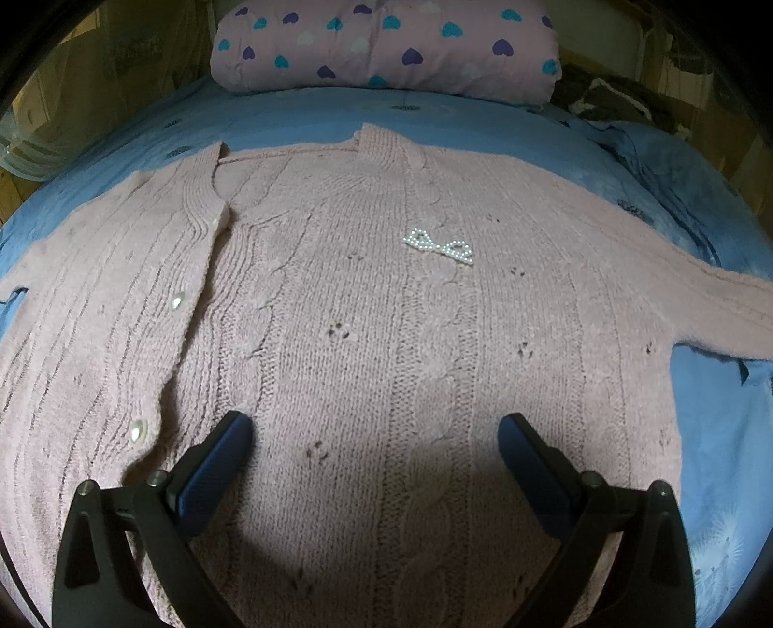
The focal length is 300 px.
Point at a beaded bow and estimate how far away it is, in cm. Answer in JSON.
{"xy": [439, 246], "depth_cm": 14.5}
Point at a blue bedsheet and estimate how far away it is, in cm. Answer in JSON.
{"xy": [309, 121], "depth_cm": 31.3}
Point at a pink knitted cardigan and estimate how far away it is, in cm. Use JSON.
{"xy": [367, 309], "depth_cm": 12.4}
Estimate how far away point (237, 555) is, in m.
0.071
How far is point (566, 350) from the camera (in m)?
0.111
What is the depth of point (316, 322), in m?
0.120
